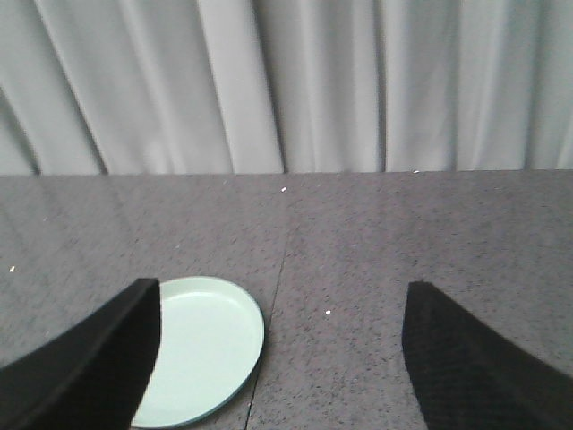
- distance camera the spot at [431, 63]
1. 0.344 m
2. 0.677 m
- 2.
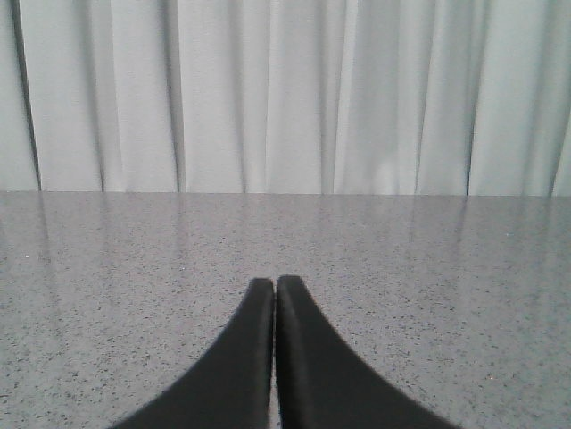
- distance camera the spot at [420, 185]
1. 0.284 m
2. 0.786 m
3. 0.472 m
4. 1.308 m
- 2.
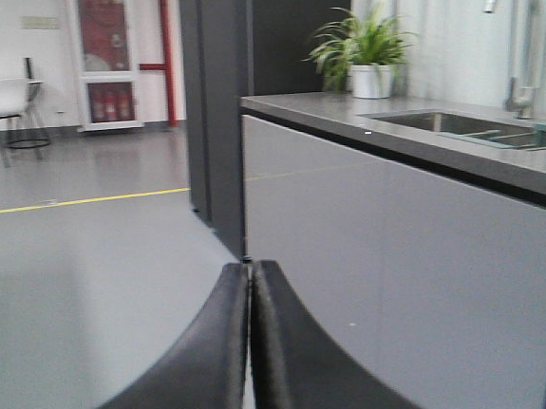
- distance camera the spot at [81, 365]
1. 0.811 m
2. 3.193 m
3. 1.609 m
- 3.
